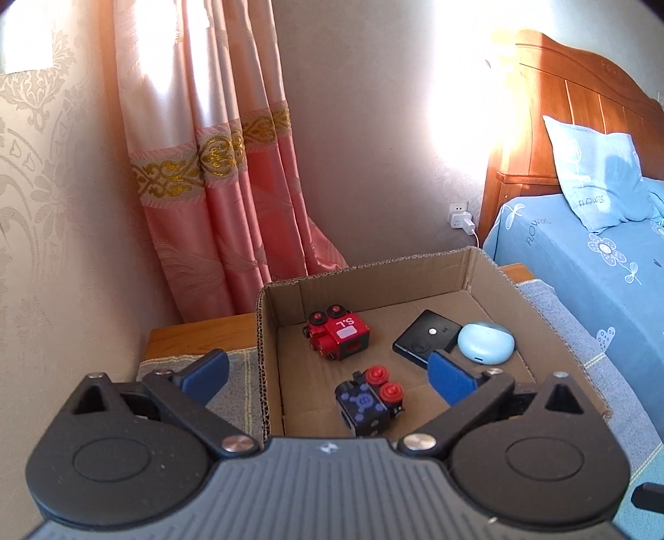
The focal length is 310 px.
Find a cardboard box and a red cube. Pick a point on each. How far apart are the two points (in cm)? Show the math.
Cardboard box: at (462, 285), depth ≈ 36.5 cm
Red cube: at (335, 332), depth ≈ 28.8 cm
Offset across the image ≈ 16.7 cm
Depth offset = 36.5 − 28.8 = 7.7 cm
Distance = √(offset across the image² + depth offset²) = √(16.7² + 7.7²) = 18.4 cm
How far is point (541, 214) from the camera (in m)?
0.78
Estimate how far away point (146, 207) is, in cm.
36.2
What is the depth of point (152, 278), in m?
0.41
